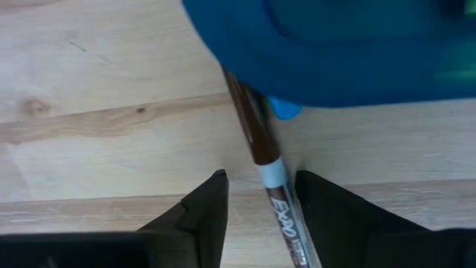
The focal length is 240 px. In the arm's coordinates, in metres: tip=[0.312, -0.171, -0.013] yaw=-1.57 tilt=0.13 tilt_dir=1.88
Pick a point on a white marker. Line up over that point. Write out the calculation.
White marker: pixel (279, 212)
Spot straight below the gripper: (262, 178)
Error right in the picture: about 0.009 m
Error up in the picture: about -0.011 m
Picture right, in the arm's axes = (cos(yaw), sin(yaw)) = (cos(-1.57), sin(-1.57)) = (0.001, -1.000)
Picture up, in the arm's axes = (-sin(yaw), cos(yaw)) = (1.000, 0.001)
Move = error right * picture right + error up * picture up = 0.009 * (0.001, -1.000) + (-0.011) * (1.000, 0.001) = (-0.011, -0.009) m
Goal = tip + move = (0.312, -0.171) + (-0.011, -0.009) = (0.301, -0.180) m
Length of the move = sqrt((-0.011)^2 + (-0.009)^2) = 0.014 m
Lined up before the move (within 0.02 m)? 0.014 < 0.02, so yes
